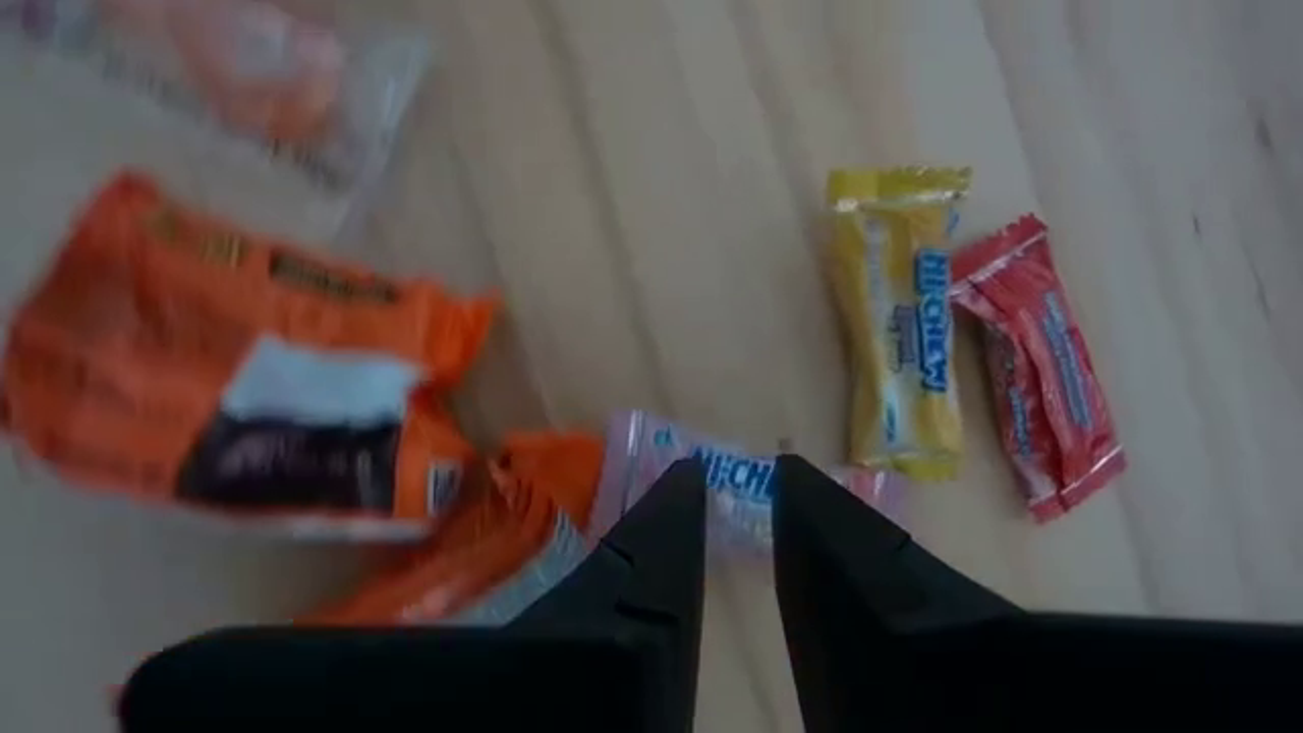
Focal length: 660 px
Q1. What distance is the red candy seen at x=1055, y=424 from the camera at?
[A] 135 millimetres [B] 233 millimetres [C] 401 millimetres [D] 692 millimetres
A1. A

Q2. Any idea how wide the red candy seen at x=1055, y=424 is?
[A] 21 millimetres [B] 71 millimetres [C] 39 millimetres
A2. A

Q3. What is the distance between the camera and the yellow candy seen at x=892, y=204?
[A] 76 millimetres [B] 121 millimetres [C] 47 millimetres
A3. B

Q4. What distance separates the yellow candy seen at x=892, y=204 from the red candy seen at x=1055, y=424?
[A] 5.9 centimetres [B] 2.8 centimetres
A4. A

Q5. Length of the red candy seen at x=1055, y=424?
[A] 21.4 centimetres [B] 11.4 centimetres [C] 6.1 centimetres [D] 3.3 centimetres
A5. C

